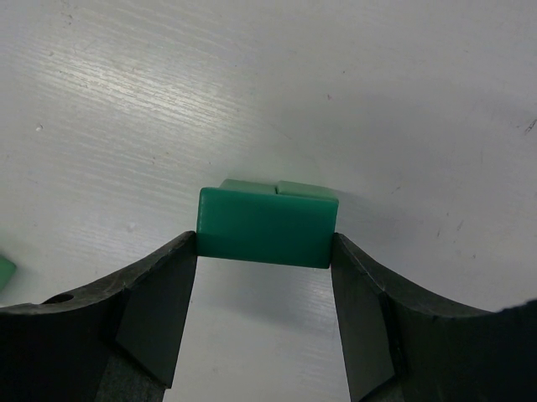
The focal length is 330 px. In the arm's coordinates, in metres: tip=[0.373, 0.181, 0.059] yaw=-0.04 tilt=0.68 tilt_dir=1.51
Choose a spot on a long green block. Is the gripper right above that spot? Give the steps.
Long green block: at (247, 224)
Where the gripper would land: (263, 240)
Error right in the picture ≈ -0.006 m
Error up in the picture ≈ 0.010 m
Picture right, in the arm's axes = (cos(yaw), sin(yaw)) = (cos(-0.04), sin(-0.04)) = (0.999, -0.040)
Picture up, in the arm's axes = (-sin(yaw), cos(yaw)) = (0.040, 0.999)
Move = error right * picture right + error up * picture up = -0.006 * (0.999, -0.040) + 0.010 * (0.040, 0.999) = (-0.006, 0.010) m
New position = tip + move = (0.373, 0.181) + (-0.006, 0.010) = (0.367, 0.191) m
Distance to move = sqrt((-0.006)^2 + 0.010^2) = 0.012 m
Lined up (within 0.02 m)? 0.012 < 0.02, so yes
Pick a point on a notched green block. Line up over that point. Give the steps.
Notched green block: at (8, 268)
Where the gripper would land: (263, 240)
Error right in the picture ≈ -0.150 m
Error up in the picture ≈ -0.030 m
Picture right, in the arm's axes = (cos(yaw), sin(yaw)) = (cos(-0.04), sin(-0.04)) = (0.999, -0.040)
Picture up, in the arm's axes = (-sin(yaw), cos(yaw)) = (0.040, 0.999)
Move = error right * picture right + error up * picture up = -0.150 * (0.999, -0.040) + (-0.030) * (0.040, 0.999) = (-0.151, -0.024) m
New position = tip + move = (0.373, 0.181) + (-0.151, -0.024) = (0.222, 0.157) m
Distance to move = sqrt((-0.151)^2 + (-0.024)^2) = 0.153 m
Lined up to begin with (within 0.02 m)? 0.153 >= 0.02, so no
